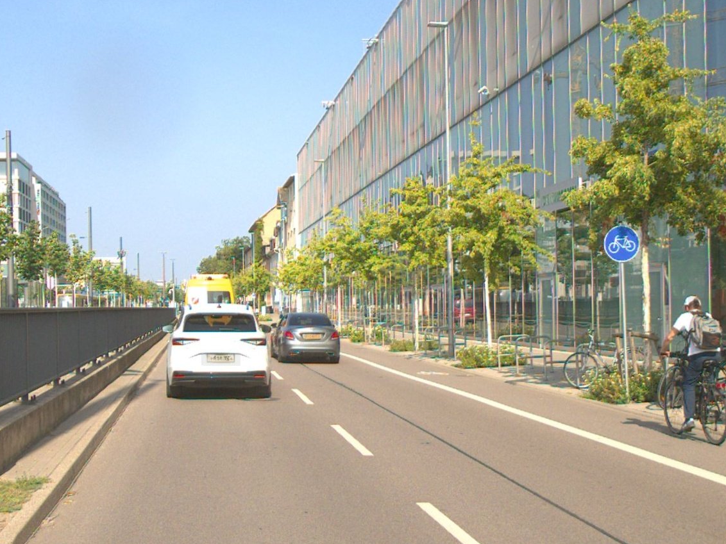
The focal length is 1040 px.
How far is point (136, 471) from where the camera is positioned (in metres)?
10.4

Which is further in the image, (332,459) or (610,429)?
(610,429)

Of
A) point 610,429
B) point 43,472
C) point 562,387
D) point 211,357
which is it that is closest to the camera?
point 43,472

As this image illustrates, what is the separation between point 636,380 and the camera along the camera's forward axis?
1858 centimetres

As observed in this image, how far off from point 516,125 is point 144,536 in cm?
3191

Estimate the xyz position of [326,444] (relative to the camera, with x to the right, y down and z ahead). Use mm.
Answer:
(-449, 2039, 12790)

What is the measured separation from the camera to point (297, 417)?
16033 mm

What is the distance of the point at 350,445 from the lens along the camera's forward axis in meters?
12.6

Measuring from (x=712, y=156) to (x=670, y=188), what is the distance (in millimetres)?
1121

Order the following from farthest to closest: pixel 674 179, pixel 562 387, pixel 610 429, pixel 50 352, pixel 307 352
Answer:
pixel 307 352, pixel 562 387, pixel 674 179, pixel 610 429, pixel 50 352

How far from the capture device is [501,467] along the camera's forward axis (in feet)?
36.4

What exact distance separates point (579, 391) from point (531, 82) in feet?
57.8

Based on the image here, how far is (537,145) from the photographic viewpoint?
35.7 metres

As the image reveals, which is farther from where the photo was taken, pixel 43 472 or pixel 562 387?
pixel 562 387

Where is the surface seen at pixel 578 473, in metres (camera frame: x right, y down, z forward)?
(2.21, 1.99, 10.80)

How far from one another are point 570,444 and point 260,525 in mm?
6284

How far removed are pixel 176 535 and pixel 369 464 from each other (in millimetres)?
4005

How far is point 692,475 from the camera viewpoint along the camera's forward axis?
10.9 metres

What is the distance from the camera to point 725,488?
1007 cm

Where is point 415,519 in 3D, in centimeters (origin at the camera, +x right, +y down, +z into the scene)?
(41, 187, 818)

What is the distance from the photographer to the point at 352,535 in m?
7.50

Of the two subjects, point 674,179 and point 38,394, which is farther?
point 674,179

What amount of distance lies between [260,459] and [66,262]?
5699 cm
